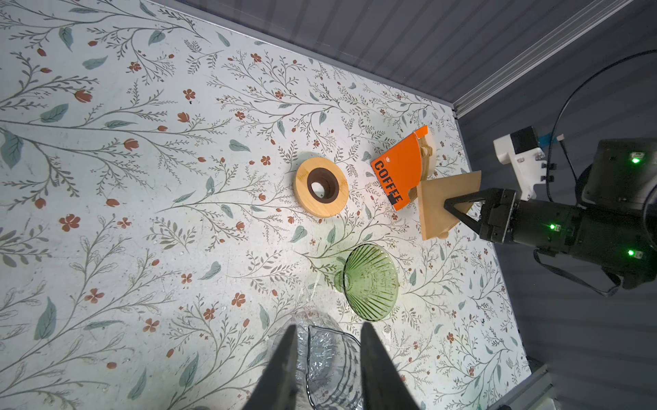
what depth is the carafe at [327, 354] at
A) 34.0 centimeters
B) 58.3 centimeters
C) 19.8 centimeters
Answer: A
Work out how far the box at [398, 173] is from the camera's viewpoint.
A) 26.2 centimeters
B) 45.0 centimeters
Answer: B
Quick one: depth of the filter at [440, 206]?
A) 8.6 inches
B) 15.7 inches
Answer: B
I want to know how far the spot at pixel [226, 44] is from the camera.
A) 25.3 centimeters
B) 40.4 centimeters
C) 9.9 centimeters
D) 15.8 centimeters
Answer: B
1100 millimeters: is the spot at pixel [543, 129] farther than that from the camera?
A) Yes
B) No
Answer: B
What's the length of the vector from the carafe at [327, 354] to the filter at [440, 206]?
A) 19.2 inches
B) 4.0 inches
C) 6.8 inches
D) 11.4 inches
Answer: D
